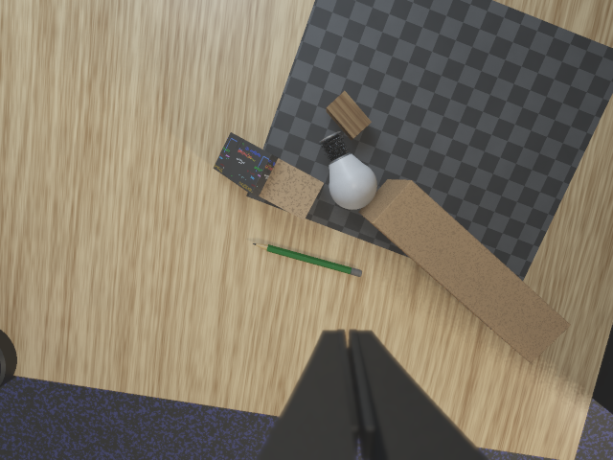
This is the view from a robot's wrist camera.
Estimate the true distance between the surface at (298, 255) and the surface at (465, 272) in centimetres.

approx. 18 cm

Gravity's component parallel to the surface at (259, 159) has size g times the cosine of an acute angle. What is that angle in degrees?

approx. 50°

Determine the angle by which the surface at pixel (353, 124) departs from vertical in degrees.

approx. 90°

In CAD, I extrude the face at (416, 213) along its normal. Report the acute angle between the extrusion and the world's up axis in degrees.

approx. 0°

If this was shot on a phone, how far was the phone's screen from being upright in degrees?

approx. 82°

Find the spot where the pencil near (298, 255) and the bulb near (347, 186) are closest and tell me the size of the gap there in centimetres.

approx. 7 cm

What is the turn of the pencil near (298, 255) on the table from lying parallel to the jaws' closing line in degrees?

approx. 15°

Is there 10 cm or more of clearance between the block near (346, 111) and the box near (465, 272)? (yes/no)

no

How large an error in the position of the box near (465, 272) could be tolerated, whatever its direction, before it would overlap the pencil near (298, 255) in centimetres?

approx. 5 cm

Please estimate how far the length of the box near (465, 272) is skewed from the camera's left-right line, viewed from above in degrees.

approx. 41°

